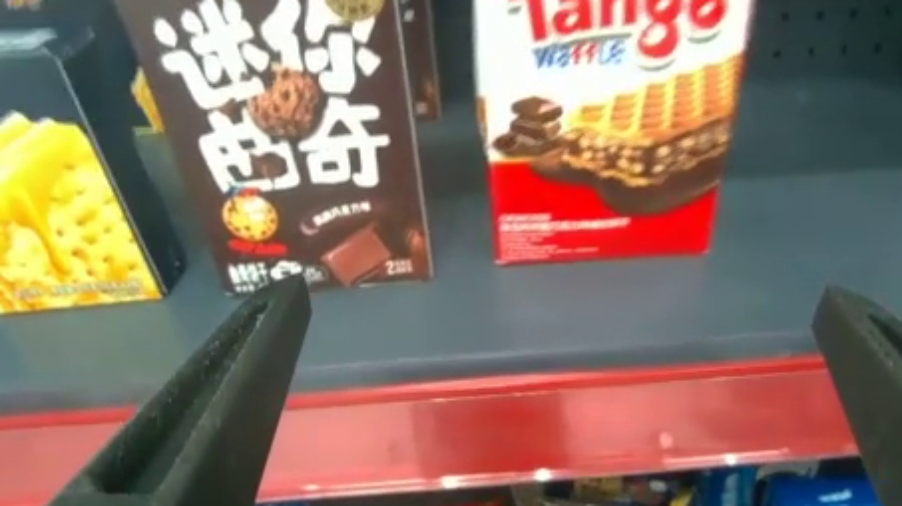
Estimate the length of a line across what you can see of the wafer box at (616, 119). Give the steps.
Real size ≈ 10.1 cm
Edges: (480, 119), (735, 119)
Size in the image = 735 - 480 = 255 px
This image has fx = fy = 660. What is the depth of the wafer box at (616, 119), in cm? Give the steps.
Depth = focal length · real size / size in the image = 660 · 10.1 / 255 = 26.1 cm
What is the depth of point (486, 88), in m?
0.246
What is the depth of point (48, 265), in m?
0.272
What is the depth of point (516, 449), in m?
0.247
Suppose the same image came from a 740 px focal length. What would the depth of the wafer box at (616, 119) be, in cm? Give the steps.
Depth = focal length · real size / size in the image = 740 · 10.1 / 255 = 29.3 cm
